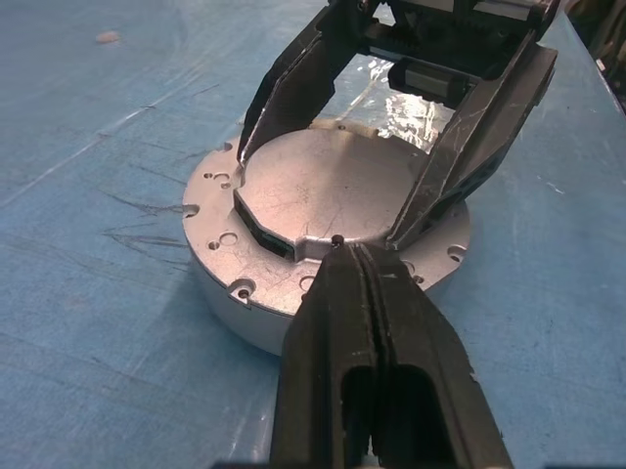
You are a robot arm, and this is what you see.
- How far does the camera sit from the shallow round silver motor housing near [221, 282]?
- 111 millimetres
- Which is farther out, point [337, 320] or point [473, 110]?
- point [473, 110]
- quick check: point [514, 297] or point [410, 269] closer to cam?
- point [410, 269]
